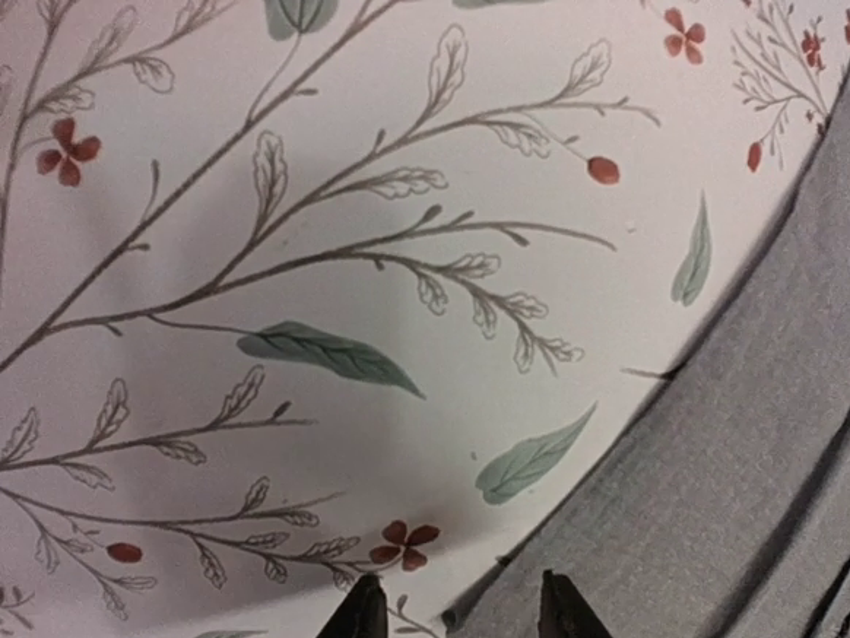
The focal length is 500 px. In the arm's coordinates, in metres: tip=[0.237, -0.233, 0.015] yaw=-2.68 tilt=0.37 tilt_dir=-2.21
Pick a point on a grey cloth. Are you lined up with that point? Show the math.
Grey cloth: at (748, 526)
Where the gripper would land: (443, 554)
Gap right in the picture ≈ 0.110 m
Gap up in the picture ≈ -0.027 m, after correcting for the viewing angle (in raw pixels, the point is above the landing spot)
Picture right, in the arm's axes = (cos(yaw), sin(yaw)) = (cos(-2.68), sin(-2.68)) = (-0.895, -0.445)
Picture up, in the arm's axes = (-sin(yaw), cos(yaw)) = (0.445, -0.895)
Move = gap right × picture right + gap up × picture up = 0.110 × (-0.895, -0.445) + (-0.027) × (0.445, -0.895) = (-0.110, -0.025) m
Goal = tip + move = (0.237, -0.233) + (-0.110, -0.025) = (0.127, -0.258) m
Length of the move = √((-0.110)² + (-0.025)²) = 0.113 m
Lined up (within 0.02 m)? 0.113 ≥ 0.02, so no
